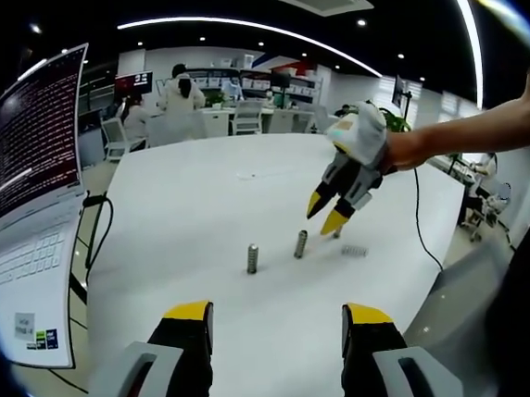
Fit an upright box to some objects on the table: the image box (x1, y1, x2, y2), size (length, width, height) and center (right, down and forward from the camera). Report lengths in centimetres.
- metal spring: [246, 244, 259, 274], [1.5, 0.9, 5.8], [-2.0, 9.8, 29.1] cm

